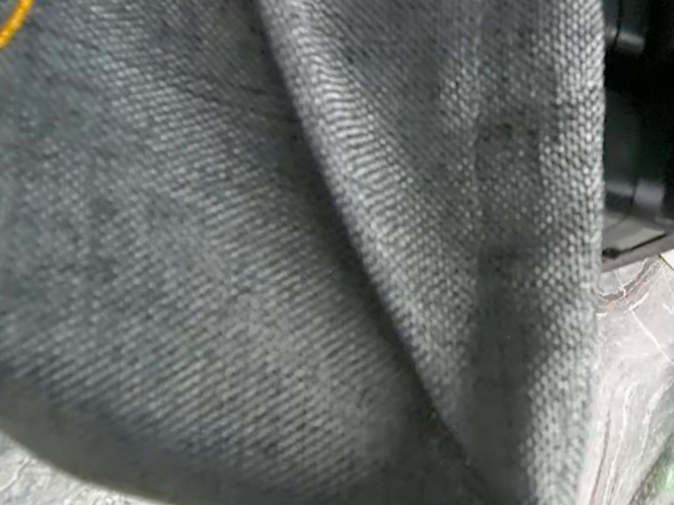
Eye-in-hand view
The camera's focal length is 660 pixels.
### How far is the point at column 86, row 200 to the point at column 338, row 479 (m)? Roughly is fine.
It's about 0.05 m.

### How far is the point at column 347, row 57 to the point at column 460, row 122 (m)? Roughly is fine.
It's about 0.02 m.

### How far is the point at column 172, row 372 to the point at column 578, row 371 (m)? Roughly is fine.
It's about 0.06 m.

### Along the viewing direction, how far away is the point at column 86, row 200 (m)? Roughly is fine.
Roughly 0.11 m.

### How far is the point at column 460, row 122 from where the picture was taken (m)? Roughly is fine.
It's about 0.10 m away.

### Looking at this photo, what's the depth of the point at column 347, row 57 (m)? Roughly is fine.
Its depth is about 0.11 m.

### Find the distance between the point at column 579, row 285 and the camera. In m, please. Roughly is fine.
0.09 m, roughly.

